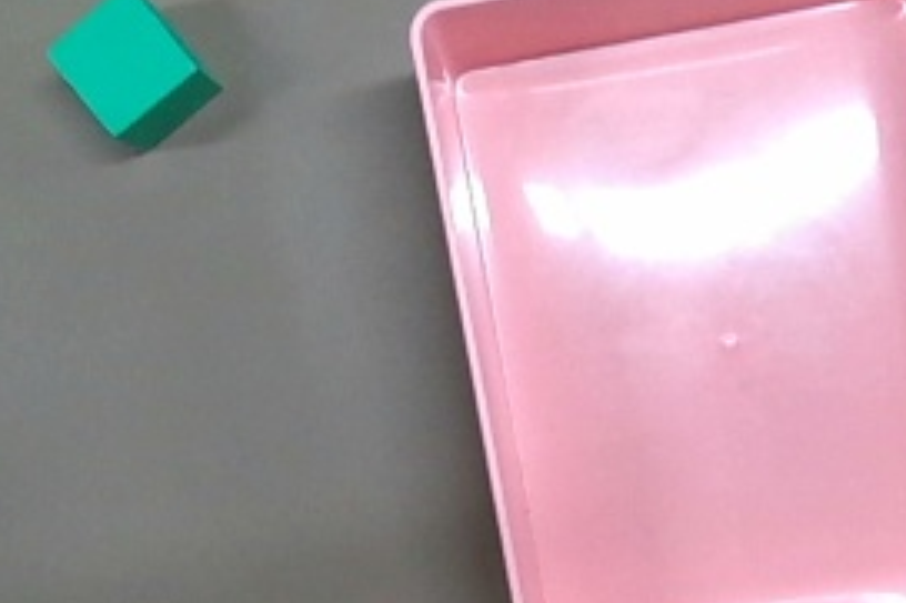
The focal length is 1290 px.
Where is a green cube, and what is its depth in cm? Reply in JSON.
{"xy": [144, 84], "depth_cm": 56.5}
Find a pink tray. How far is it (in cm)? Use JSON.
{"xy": [744, 178], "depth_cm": 61.0}
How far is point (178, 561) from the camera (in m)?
0.638
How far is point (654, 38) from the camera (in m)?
0.601
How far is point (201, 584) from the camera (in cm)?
64.0
